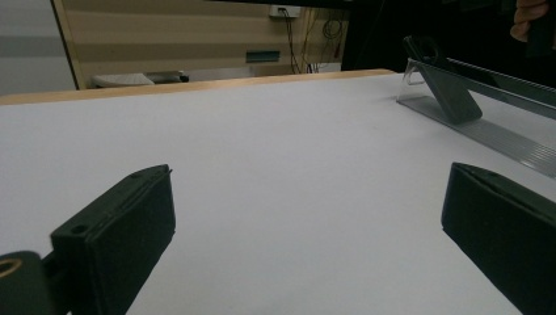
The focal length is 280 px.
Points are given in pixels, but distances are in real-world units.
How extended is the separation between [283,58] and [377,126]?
4.606 ft

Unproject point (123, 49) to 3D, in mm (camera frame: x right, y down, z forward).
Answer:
(-690, -484, 1265)

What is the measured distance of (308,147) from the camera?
0.324 m

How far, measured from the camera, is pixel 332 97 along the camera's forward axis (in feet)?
1.553

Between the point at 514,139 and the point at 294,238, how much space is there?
0.328 metres

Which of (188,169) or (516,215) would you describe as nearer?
(516,215)

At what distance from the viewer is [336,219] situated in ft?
0.751

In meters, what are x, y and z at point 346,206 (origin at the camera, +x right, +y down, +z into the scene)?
(0.059, 0.043, 0.244)

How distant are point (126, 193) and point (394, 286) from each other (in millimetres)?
175

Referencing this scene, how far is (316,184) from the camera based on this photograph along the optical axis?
26.6cm

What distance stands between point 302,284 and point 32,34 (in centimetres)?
140.6

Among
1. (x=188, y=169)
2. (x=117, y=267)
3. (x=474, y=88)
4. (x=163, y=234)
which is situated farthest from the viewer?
(x=474, y=88)

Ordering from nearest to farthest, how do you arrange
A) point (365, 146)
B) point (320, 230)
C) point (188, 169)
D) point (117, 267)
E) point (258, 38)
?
point (117, 267), point (320, 230), point (188, 169), point (365, 146), point (258, 38)

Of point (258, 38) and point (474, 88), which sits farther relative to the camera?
point (258, 38)

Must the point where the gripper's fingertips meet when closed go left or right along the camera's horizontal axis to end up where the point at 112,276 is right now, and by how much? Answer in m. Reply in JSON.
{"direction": "left", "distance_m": 0.046}

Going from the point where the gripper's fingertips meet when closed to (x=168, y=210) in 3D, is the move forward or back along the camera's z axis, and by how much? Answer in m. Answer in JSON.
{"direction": "back", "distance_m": 0.028}

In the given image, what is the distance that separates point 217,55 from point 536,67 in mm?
1296

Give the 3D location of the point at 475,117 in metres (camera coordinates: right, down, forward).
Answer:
(0.270, -0.054, 0.385)

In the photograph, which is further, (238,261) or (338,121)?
(338,121)

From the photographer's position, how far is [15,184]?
22.2 cm

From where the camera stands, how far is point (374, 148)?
338 millimetres

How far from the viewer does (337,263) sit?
193 millimetres

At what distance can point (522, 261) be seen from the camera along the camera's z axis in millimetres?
68

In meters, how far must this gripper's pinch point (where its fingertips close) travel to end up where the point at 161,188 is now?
0.054

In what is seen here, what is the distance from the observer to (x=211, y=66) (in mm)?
1507

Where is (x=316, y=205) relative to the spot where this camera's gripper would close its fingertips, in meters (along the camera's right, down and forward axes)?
(0.022, 0.034, 0.128)

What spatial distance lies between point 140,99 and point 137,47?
109.5 cm
